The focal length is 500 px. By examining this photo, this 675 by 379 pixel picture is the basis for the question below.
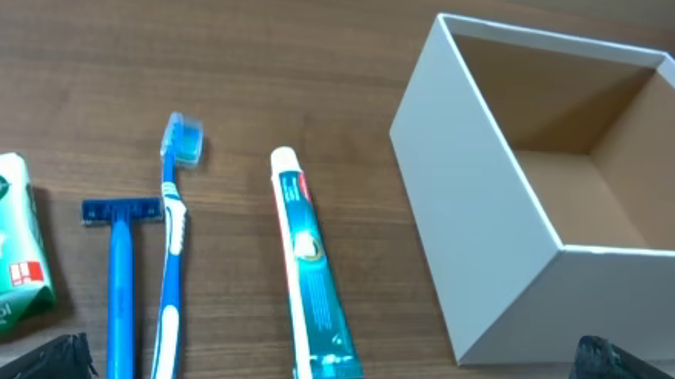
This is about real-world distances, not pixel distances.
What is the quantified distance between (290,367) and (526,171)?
25.0cm

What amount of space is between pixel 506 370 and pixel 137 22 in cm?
37.8

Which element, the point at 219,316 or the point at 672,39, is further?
the point at 672,39

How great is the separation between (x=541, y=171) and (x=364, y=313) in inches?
8.29

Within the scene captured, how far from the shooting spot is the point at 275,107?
1.234 feet

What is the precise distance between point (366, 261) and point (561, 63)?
20.3cm

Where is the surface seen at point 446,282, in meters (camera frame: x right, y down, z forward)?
(0.061, 0.052, 0.283)

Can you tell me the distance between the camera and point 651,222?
0.36 m

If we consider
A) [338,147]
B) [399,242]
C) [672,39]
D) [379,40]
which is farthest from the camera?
[672,39]

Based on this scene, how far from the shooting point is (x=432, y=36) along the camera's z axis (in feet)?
1.07

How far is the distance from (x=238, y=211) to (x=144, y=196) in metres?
0.06

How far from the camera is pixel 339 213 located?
0.32m

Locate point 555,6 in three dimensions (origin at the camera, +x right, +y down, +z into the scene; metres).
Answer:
(0.289, -0.242, 0.657)

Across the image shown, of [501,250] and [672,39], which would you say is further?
[672,39]

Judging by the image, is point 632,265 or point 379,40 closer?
point 632,265

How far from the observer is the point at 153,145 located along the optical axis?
321 millimetres

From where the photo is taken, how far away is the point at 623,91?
0.38m

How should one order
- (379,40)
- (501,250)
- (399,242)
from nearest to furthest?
(501,250), (399,242), (379,40)

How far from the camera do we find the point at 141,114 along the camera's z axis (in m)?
0.34

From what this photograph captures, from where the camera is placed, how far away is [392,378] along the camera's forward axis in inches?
9.79

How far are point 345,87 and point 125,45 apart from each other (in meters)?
0.18

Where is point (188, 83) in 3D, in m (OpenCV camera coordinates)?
(-0.111, -0.079, 0.372)

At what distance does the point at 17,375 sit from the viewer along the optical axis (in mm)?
75
